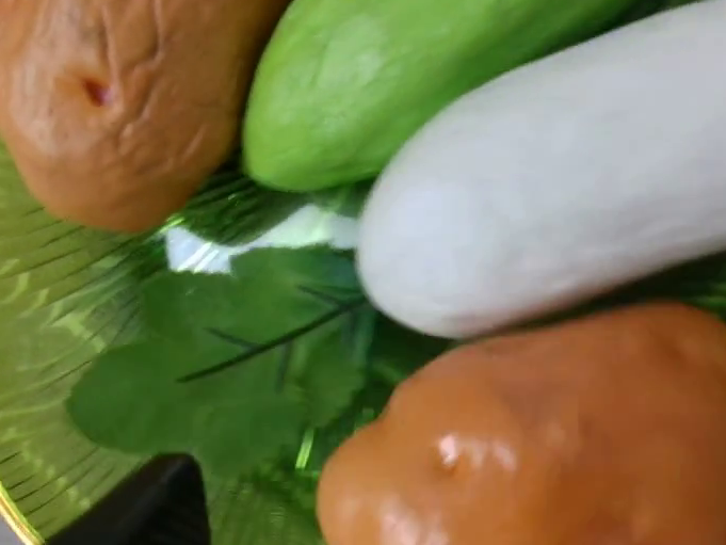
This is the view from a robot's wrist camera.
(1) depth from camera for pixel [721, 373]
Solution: 14.3 centimeters
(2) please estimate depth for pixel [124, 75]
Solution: 16.6 centimeters
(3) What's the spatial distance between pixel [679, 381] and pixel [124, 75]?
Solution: 10.3 centimeters
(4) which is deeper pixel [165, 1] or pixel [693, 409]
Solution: pixel [165, 1]
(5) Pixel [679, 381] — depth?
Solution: 14.0 centimeters
